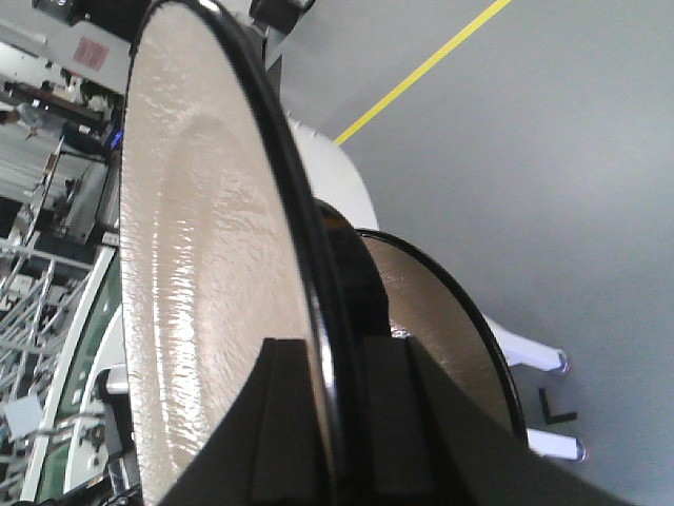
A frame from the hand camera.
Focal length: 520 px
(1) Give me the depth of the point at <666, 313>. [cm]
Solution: roughly 111.6 centimeters
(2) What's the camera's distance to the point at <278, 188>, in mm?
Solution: roughly 103 millimeters
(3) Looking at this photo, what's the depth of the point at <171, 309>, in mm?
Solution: roughly 230 millimeters
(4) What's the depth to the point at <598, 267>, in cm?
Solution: roughly 126.4 centimeters
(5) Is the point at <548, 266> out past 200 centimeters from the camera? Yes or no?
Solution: no
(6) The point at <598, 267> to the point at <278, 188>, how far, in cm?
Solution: roughly 133.0 centimeters
